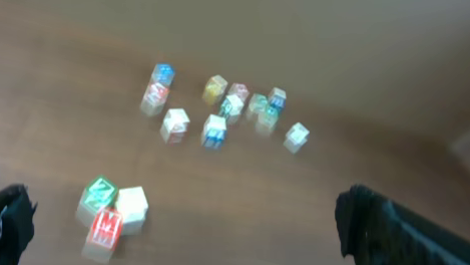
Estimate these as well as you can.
In gripper-forward terms, how far away is the block near x=176, y=120 from the tips? -> 0.375 m forward.
If I wanted my jaws lined up with the block near x=176, y=120, how far would I slide sideways? -> Probably 0.022 m to the left.
